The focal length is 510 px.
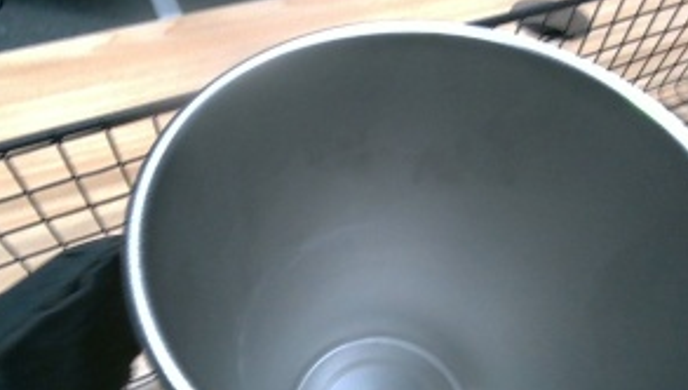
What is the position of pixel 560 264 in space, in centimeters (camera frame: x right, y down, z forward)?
(4.5, 1.4, 10.6)

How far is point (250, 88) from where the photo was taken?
93 mm

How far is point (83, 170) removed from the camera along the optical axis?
223mm

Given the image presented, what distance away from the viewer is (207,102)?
87 mm

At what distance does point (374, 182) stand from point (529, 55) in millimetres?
44

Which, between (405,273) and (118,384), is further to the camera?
(405,273)

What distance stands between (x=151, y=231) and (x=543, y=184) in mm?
76

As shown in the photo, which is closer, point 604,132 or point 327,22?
point 604,132

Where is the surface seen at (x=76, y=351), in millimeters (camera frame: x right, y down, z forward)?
(-36, 21, 67)

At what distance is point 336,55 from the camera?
0.098 meters

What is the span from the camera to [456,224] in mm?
125

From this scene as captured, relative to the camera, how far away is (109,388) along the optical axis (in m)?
0.075

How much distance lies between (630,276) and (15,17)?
5.612 ft

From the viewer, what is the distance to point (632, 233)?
0.089 metres

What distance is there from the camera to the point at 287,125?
10.3cm

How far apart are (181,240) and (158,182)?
12 mm

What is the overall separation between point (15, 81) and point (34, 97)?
0.73 inches

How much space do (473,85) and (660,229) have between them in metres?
0.042

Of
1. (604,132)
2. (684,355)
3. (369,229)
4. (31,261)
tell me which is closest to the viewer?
(684,355)

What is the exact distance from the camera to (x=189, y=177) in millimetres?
85

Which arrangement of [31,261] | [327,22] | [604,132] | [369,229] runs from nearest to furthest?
[604,132] < [369,229] < [31,261] < [327,22]

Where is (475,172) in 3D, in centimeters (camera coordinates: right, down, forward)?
(2.9, -0.5, 11.5)

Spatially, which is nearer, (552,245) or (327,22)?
(552,245)
